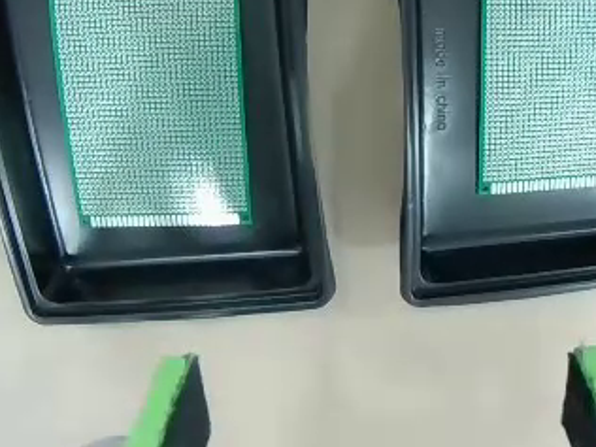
Pixel (49, 191) is how far from the BCBs seen at (144, 93) in inches?
Answer: 2.6
Of the BCBs seen at (144, 93) and pixel (291, 8), which one is farther from the camera?
Answer: BCBs seen at (144, 93)
Is pixel (19, 331) or is pixel (521, 261) the farther one from the camera?
Answer: pixel (19, 331)
Has pixel (163, 10) got more than 6.2 inches of space between it and the camera? (Y/N)
Answer: Y
